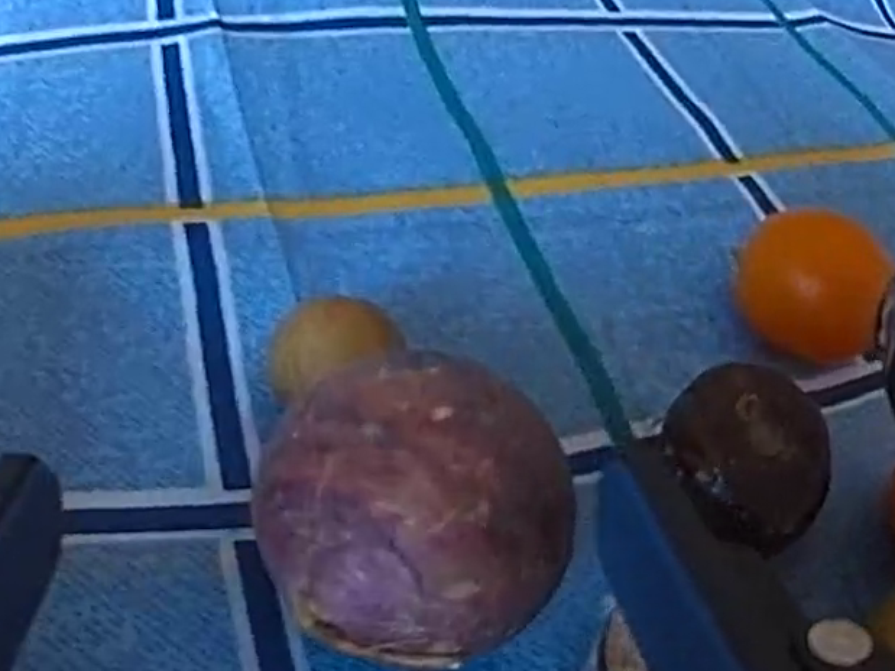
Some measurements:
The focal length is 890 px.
(1) At which pixel can you see the purple taro, and how far away, in millimeters? Answer "n/a" if you can't see it.
Solution: 412,514, 111 mm
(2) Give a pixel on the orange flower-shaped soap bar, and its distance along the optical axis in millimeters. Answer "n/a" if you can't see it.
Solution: n/a
